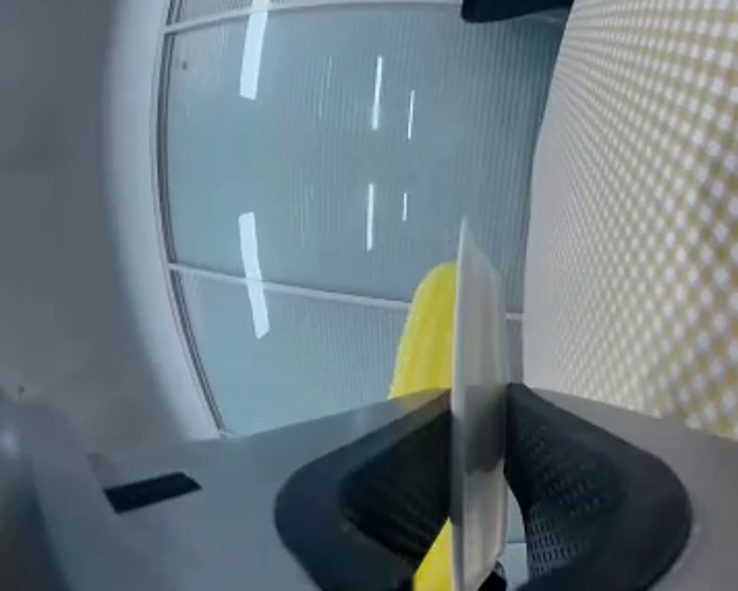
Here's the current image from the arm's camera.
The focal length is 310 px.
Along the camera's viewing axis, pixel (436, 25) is 77 centimetres out.
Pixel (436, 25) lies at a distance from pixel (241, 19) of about 78 centimetres.
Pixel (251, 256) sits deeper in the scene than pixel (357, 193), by 27 centimetres.
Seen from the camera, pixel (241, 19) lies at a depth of 98 centimetres.
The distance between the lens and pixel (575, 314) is 37 centimetres.
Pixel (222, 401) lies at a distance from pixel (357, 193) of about 148 centimetres.
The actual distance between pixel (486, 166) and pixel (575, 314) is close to 69 centimetres.
